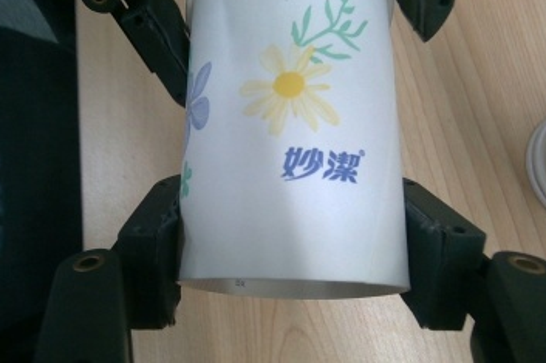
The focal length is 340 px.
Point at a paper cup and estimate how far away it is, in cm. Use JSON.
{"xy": [293, 196], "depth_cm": 6.4}
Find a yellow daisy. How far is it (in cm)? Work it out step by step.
Pixel: (286, 94)
Edge pixels: (245, 95), (323, 83)
Apparent size = √((323 - 245)² + (95 - 83)²) = 79 px
Real size ≈ 1.6 cm
Distance = focal length × real size / apparent size = 340 × 1.6 / 79 = 6.9 cm
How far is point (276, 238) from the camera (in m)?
0.063
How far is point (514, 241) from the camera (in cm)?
17.0
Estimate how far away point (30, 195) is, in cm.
21.3
